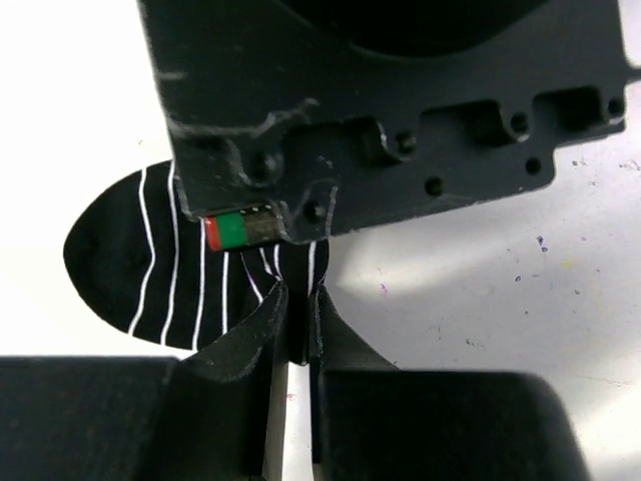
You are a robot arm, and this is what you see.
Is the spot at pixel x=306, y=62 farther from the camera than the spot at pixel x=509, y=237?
No.
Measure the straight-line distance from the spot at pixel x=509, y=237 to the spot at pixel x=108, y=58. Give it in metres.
0.190 m.
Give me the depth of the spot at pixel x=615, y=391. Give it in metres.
0.146 m.
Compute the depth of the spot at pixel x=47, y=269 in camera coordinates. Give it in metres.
0.177 m.
